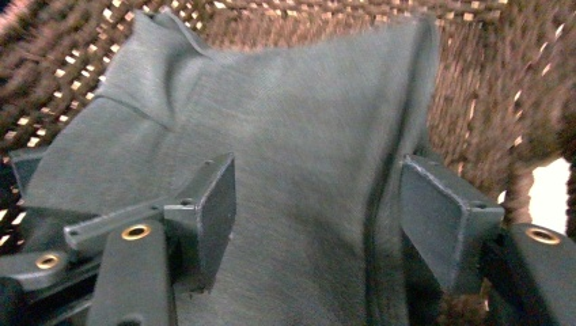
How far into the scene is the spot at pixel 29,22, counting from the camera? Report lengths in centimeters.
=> Around 16.0 centimeters.
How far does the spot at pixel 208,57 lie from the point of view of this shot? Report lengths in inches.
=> Around 7.6 inches.
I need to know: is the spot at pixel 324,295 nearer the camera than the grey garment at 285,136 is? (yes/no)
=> Yes.
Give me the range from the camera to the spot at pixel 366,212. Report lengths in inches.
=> Around 5.4 inches.
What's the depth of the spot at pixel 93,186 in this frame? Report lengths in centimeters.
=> Around 14.9 centimeters.
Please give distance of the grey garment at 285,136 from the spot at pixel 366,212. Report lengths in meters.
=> Around 0.063 meters.
